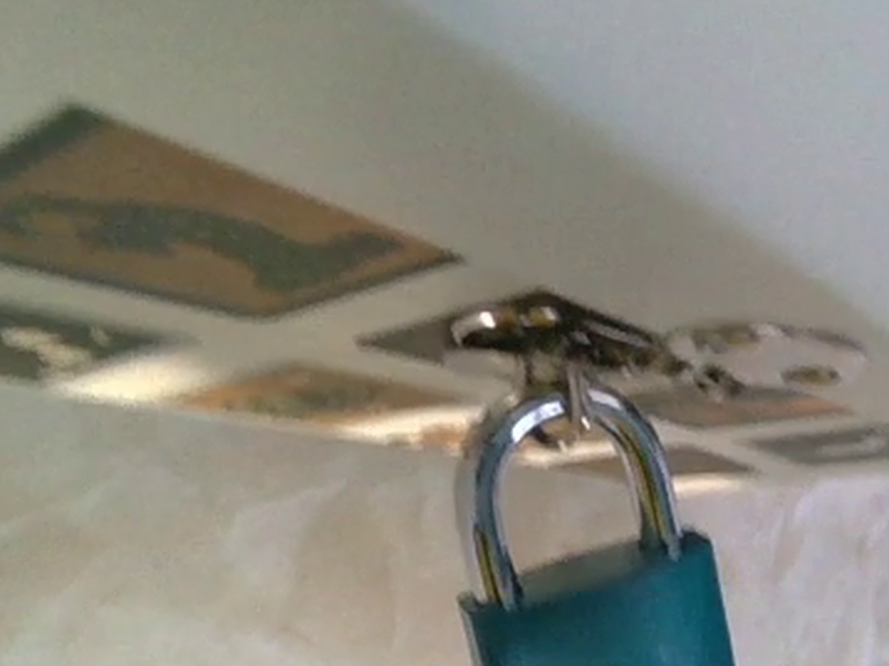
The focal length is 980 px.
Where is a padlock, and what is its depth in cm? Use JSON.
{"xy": [600, 649], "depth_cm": 8.8}
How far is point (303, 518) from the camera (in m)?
0.145
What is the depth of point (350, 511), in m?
0.153
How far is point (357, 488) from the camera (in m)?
0.154
